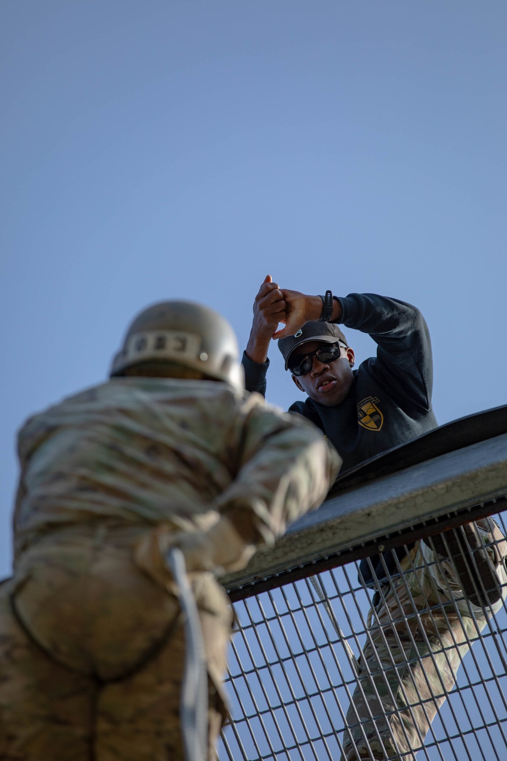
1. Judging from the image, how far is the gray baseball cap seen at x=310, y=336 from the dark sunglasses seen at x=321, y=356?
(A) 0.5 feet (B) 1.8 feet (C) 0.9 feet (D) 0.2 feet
D
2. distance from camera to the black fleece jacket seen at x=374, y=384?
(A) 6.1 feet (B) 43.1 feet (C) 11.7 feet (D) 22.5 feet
C
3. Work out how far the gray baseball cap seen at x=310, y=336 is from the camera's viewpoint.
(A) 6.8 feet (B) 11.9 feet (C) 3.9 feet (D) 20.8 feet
B
